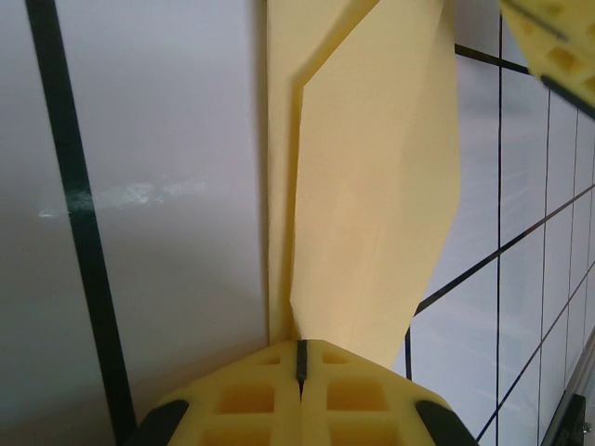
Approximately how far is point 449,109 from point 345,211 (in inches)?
3.04

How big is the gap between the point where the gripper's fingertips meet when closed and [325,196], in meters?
0.043

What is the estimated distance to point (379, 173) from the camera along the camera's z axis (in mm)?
118

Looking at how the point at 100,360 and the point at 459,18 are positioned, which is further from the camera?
the point at 459,18

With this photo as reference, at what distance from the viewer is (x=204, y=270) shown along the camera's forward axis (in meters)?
0.077

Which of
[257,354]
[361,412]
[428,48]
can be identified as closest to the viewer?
[361,412]

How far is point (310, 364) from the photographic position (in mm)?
77

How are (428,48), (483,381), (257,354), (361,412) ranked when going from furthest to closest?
(483,381)
(428,48)
(257,354)
(361,412)

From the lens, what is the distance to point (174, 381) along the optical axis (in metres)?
0.074

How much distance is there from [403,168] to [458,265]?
66 millimetres

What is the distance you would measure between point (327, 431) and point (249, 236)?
4.4 centimetres

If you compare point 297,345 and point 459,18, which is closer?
point 297,345

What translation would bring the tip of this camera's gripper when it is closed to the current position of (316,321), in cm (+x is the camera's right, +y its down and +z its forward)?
(0.4, -0.7, 0.8)

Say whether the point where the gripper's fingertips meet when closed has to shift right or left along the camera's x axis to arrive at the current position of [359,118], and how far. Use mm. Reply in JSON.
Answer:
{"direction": "right", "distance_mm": 17}

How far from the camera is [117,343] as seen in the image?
0.066 meters

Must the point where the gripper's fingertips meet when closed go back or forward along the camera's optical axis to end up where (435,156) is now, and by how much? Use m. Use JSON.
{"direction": "forward", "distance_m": 0.050}

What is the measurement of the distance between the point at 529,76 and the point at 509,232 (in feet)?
0.315

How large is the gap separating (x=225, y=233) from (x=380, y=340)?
74 millimetres

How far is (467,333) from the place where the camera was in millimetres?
180

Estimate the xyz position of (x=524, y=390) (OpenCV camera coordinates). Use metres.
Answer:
(0.167, 0.121, 0.265)

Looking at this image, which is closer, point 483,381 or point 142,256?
point 142,256

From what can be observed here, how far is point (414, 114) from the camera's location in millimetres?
130

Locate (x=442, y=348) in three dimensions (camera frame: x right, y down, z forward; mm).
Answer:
(65, 55, 162)

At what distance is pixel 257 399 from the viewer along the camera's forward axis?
2.84 inches

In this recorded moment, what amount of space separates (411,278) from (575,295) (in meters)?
0.355

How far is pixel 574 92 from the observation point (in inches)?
4.37

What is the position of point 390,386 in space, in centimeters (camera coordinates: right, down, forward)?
(1.8, 3.0, 6.8)
